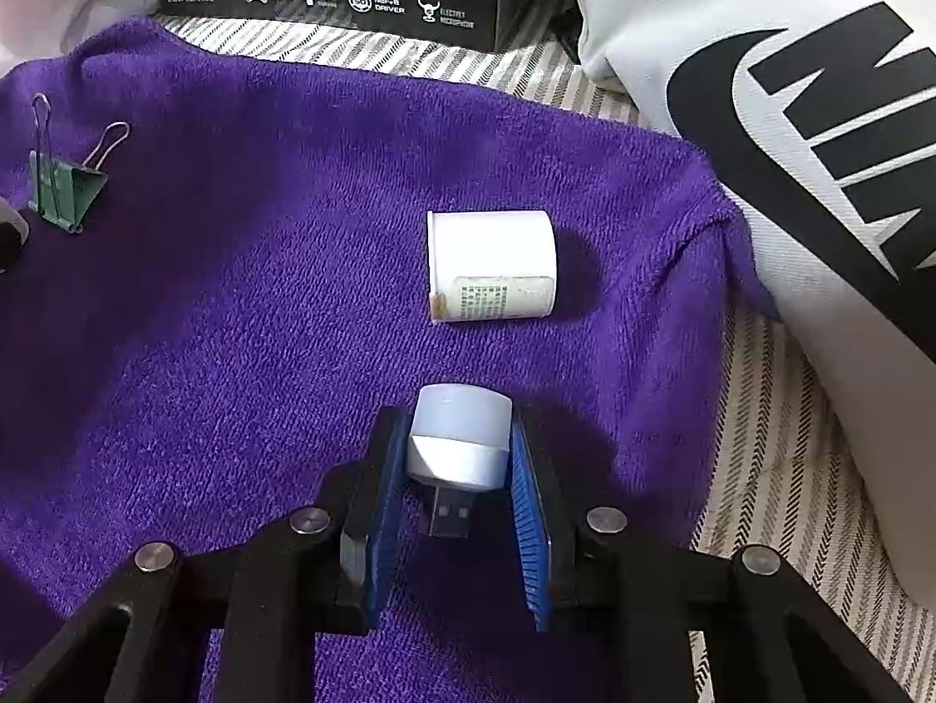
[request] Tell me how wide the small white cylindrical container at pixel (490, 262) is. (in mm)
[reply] roughly 31 mm
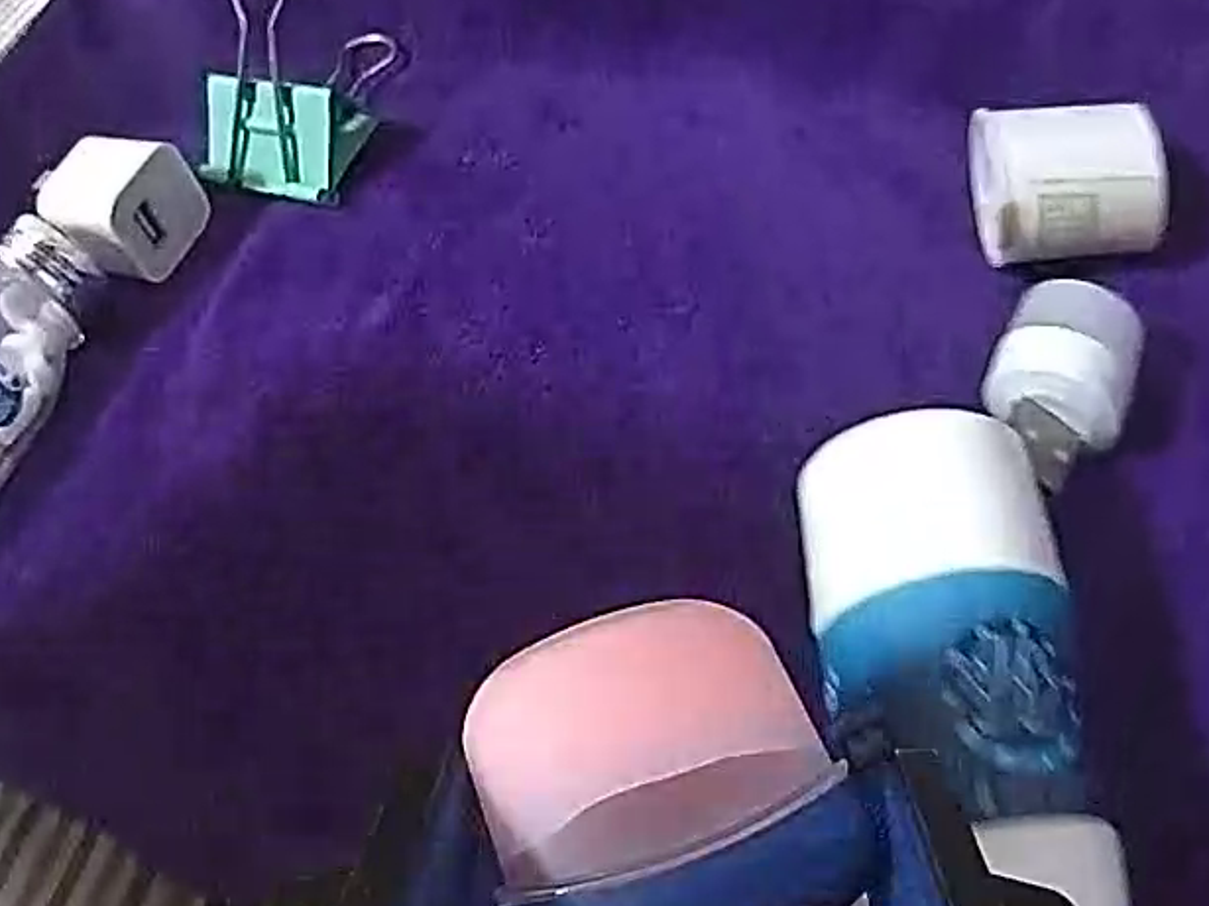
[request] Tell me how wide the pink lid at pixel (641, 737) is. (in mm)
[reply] roughly 33 mm
